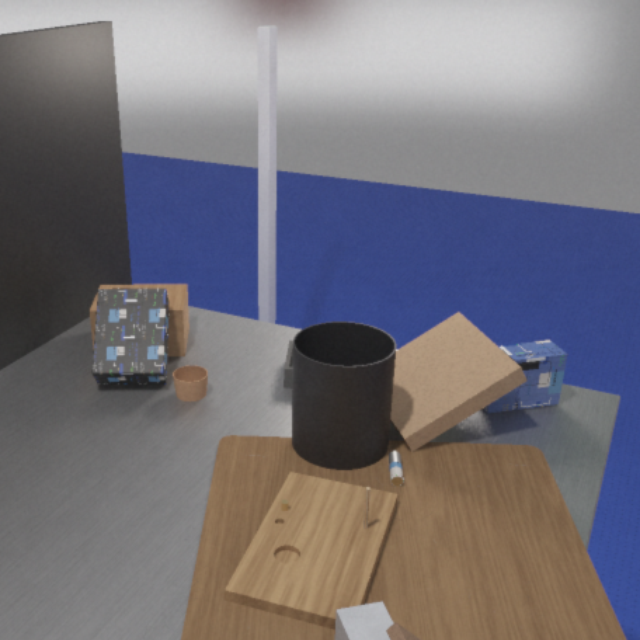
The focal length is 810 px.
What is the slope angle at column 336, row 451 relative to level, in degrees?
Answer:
90°.
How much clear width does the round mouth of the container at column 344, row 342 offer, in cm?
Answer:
11 cm.
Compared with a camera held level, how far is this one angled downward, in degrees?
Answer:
25°.
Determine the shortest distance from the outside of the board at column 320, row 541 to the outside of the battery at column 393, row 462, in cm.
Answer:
3 cm.
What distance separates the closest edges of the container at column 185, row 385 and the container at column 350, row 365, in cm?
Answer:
15 cm.
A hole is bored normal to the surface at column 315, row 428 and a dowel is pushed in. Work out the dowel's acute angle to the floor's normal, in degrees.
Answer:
90°.
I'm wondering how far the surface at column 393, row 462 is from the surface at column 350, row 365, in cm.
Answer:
14 cm.
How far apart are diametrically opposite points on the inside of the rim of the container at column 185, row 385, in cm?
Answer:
5 cm.
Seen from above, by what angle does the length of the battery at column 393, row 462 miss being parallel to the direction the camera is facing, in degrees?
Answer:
1°.
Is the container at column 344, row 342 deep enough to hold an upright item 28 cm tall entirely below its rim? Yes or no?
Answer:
No.
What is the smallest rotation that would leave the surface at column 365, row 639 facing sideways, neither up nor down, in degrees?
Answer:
90°.
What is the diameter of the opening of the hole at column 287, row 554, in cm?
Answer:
3 cm.
